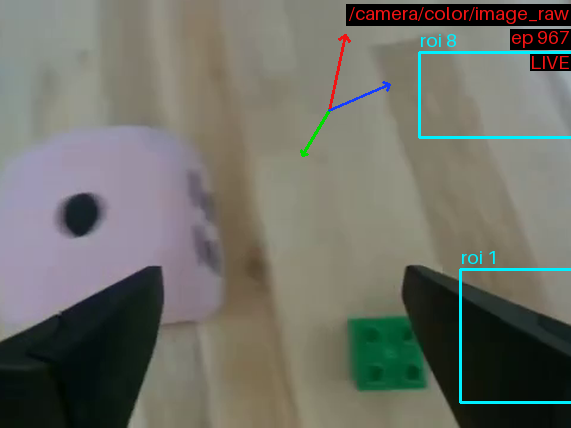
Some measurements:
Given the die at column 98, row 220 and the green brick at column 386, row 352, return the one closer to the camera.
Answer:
The die.
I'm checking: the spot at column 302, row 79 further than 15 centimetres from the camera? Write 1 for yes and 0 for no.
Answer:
1
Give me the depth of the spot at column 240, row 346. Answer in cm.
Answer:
19.7 centimetres.
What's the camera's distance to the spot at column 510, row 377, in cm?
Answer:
7.3 centimetres.
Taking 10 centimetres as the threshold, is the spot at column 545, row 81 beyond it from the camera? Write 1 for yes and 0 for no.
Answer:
1
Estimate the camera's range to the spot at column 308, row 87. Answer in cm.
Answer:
23.7 centimetres.
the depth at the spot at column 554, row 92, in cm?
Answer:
23.3 centimetres.
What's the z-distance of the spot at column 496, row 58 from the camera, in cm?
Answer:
24.0 centimetres.
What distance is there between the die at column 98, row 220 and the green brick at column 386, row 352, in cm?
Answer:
13.3 centimetres.
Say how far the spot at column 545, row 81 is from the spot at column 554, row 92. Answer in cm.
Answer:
0.9 centimetres.
